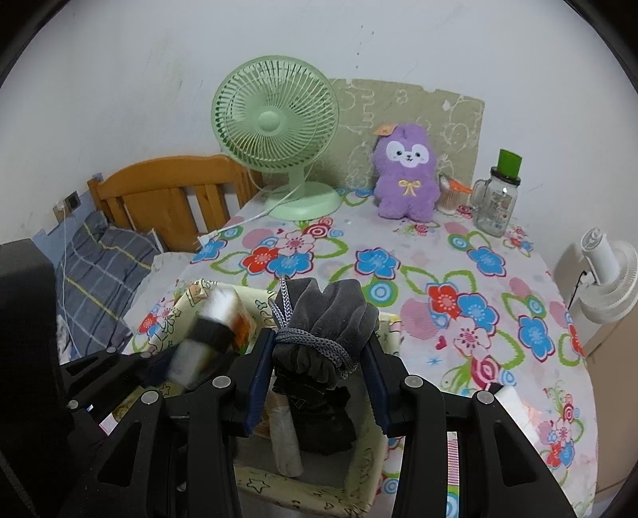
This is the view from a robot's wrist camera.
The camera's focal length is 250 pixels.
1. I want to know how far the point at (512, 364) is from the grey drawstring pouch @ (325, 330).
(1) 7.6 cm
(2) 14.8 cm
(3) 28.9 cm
(3)
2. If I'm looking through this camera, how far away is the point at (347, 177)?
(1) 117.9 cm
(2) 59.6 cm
(2)
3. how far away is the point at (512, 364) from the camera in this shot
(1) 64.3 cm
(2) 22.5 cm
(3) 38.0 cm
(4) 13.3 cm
(2)
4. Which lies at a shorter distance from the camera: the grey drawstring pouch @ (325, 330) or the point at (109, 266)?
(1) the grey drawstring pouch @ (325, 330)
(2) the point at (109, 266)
(1)
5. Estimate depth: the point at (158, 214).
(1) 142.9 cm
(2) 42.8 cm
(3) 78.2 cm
(3)
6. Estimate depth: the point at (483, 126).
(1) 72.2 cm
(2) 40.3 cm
(2)
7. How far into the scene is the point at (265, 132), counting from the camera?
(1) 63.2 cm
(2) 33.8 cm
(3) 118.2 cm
(2)
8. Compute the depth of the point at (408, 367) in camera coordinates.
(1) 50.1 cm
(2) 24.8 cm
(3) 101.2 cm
(2)
